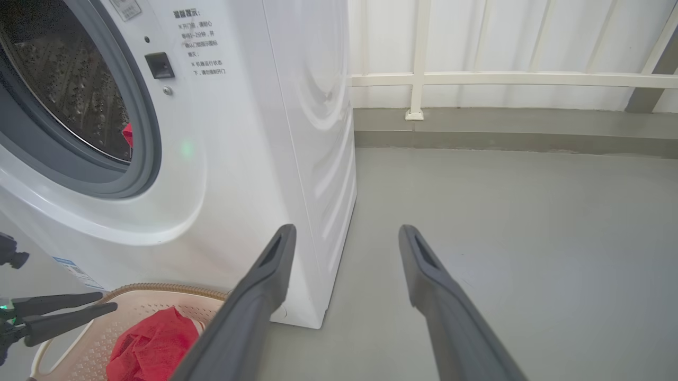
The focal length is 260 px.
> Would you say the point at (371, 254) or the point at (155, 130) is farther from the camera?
The point at (371, 254)
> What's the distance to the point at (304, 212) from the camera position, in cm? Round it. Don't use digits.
Thirty-two centimetres
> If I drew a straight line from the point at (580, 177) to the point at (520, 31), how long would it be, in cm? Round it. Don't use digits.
Forty-eight centimetres
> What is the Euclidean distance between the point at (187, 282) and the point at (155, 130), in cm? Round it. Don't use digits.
Twenty-seven centimetres
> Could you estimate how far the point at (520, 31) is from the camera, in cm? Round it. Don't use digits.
Seventy-seven centimetres
